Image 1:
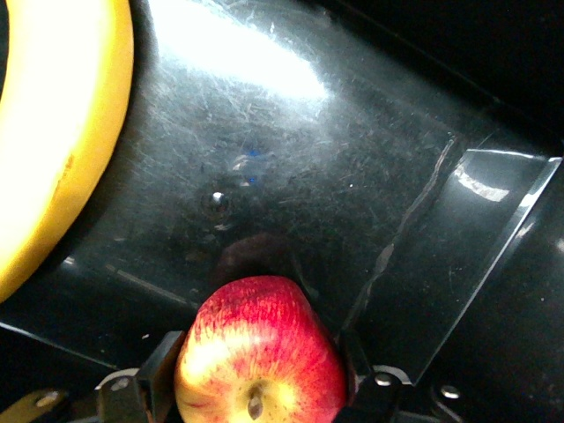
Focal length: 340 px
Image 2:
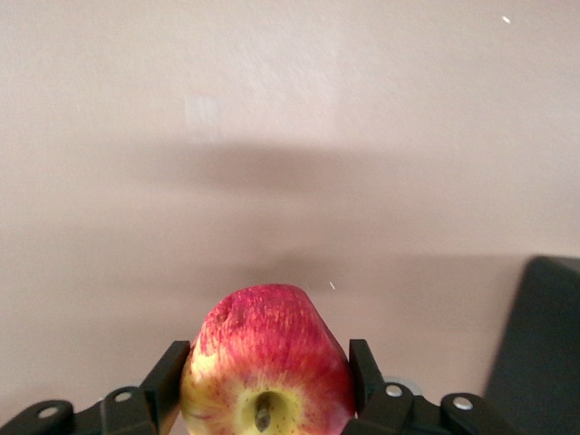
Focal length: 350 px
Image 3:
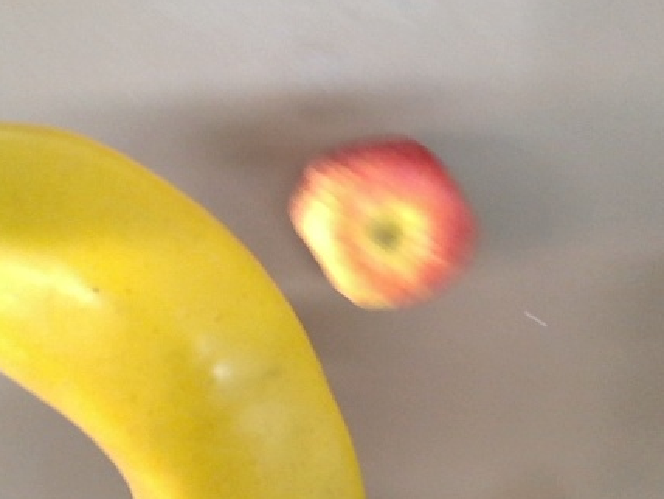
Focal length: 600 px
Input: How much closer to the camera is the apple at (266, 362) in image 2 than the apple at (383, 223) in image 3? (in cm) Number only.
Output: 11.8
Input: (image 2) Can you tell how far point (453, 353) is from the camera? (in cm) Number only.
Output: 30.9
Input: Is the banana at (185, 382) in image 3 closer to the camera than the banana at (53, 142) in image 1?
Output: yes
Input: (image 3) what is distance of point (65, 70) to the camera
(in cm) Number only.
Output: 26.6
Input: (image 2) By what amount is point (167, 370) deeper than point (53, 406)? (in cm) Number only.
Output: 2.6
